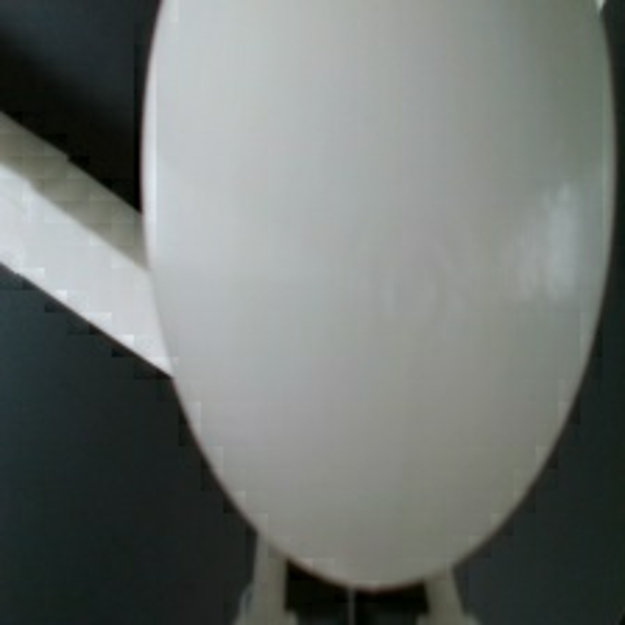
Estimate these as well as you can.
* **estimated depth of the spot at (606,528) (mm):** 244
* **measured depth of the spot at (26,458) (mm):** 215
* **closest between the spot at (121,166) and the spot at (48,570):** spot at (121,166)
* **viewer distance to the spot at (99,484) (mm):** 220
